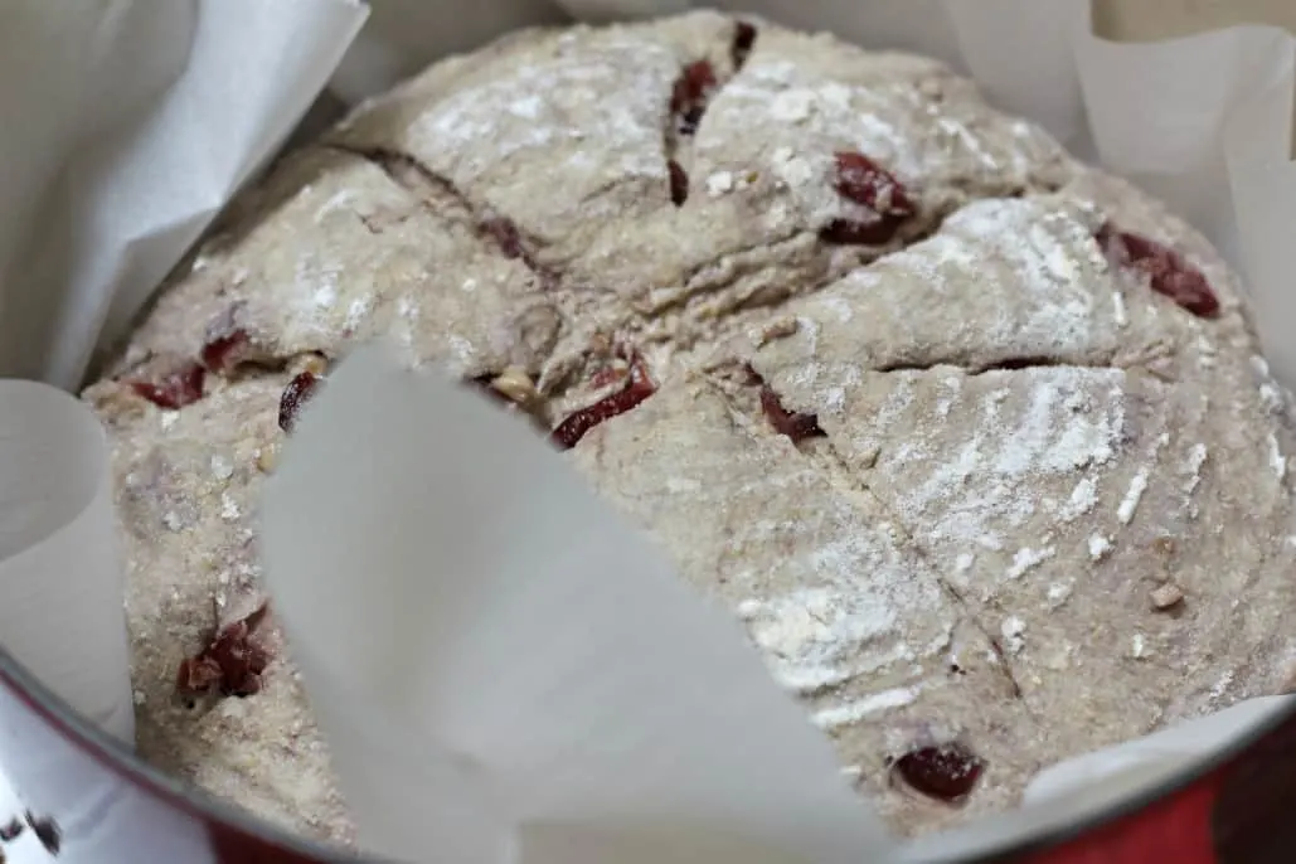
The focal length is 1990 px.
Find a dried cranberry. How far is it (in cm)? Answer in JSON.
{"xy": [1160, 270], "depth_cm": 26.3}
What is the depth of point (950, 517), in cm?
23.1
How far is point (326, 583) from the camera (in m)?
0.182
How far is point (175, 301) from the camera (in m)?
0.264
